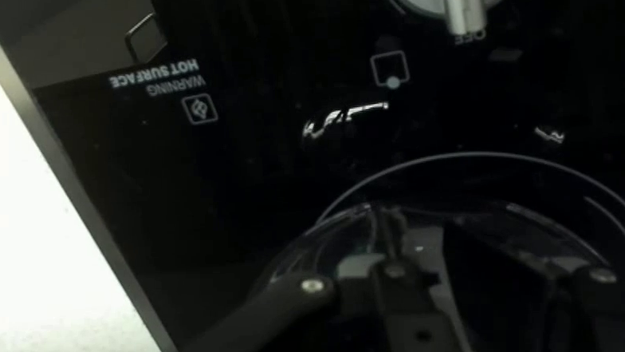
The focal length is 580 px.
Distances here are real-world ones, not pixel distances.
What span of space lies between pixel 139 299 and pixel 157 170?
0.249 feet

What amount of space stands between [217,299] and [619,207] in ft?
0.540

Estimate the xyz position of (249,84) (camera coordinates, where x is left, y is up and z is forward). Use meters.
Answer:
(0.021, 0.031, 0.196)

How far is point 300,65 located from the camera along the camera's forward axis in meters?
0.189

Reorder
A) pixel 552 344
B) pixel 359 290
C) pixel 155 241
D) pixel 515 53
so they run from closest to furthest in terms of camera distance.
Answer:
pixel 552 344 < pixel 359 290 < pixel 515 53 < pixel 155 241

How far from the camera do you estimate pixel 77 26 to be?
194 millimetres

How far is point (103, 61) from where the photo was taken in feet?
0.656

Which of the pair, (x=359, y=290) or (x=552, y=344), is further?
(x=359, y=290)

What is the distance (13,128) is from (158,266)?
0.263 feet

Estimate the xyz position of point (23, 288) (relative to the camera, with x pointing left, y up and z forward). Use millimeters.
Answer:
(140, -54, 285)

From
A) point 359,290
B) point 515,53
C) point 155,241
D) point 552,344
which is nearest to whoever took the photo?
point 552,344

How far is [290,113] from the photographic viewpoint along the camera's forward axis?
20.0 centimetres

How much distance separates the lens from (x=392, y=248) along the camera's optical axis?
0.143 metres

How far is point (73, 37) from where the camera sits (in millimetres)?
197

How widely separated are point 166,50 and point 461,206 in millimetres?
117

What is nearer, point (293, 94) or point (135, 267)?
point (293, 94)

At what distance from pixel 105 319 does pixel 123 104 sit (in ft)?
0.424

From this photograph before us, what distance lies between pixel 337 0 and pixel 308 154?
57 mm

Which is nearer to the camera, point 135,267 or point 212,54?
point 212,54

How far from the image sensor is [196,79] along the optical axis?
0.649 ft

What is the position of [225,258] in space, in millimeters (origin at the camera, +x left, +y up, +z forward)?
(36, -34, 243)

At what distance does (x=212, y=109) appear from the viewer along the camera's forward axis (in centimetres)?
20.4

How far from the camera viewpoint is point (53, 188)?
0.244 metres
